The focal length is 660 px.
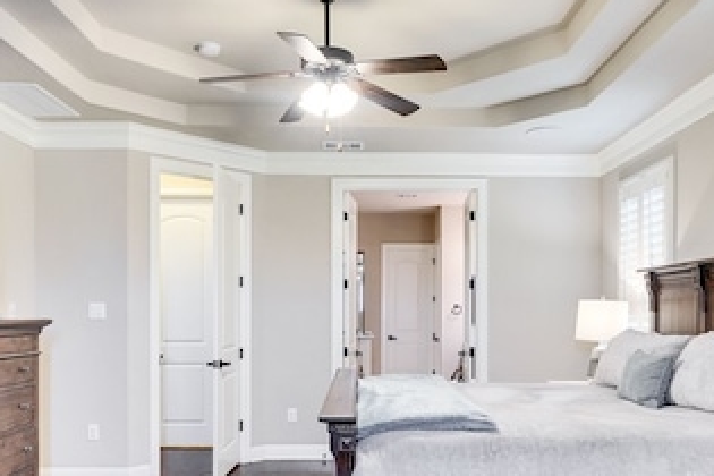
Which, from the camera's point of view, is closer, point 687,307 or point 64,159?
point 687,307

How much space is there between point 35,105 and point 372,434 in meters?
3.23

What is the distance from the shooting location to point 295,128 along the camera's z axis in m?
4.88

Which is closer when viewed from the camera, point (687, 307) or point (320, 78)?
point (320, 78)

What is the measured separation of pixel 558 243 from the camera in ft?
18.3

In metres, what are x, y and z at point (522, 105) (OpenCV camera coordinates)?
(1.15, -0.89, 4.76)

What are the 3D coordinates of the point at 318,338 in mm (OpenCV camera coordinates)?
(-321, 861, 5504)

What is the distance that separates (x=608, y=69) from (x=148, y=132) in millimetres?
3099

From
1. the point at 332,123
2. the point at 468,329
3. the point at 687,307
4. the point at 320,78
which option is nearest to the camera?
the point at 320,78

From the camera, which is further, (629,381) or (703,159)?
(703,159)

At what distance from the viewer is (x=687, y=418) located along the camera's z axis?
2.70 meters

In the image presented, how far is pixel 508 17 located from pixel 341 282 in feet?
8.41

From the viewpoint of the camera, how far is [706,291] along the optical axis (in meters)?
3.80

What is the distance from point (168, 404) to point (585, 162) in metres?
4.30

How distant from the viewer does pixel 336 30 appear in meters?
3.88

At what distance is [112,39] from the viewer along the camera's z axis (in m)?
3.88

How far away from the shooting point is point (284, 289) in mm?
5555

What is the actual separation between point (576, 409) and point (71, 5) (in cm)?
314

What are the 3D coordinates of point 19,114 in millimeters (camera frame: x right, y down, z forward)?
(-2238, -792, 4574)

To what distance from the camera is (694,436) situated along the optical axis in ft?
7.70

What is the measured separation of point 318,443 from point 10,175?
9.89ft

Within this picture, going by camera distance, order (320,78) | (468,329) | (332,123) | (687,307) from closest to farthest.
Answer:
(320,78)
(687,307)
(332,123)
(468,329)

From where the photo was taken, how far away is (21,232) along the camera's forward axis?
4.67m
